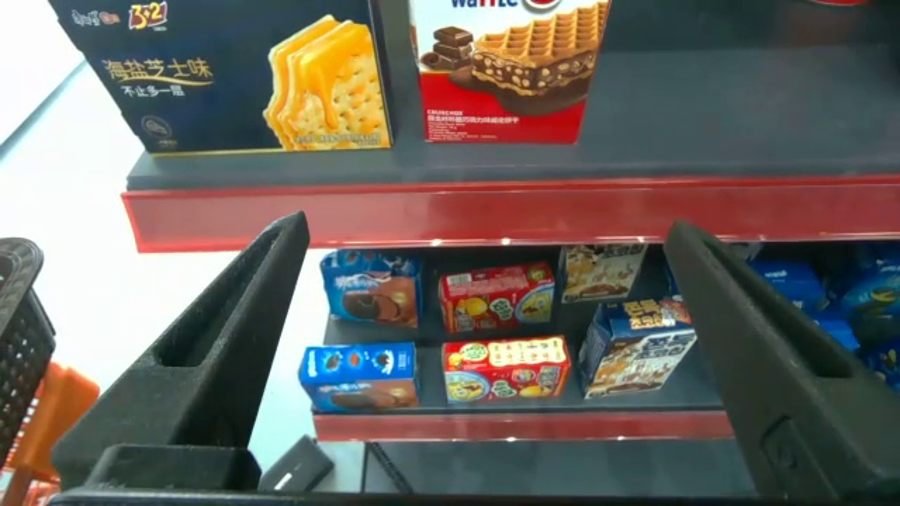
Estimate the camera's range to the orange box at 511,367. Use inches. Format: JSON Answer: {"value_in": 20.5}
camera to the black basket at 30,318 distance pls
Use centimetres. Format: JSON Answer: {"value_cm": 31.4}
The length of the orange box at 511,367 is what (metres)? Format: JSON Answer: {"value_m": 0.141}
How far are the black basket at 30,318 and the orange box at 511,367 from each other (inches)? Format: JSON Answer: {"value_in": 16.6}
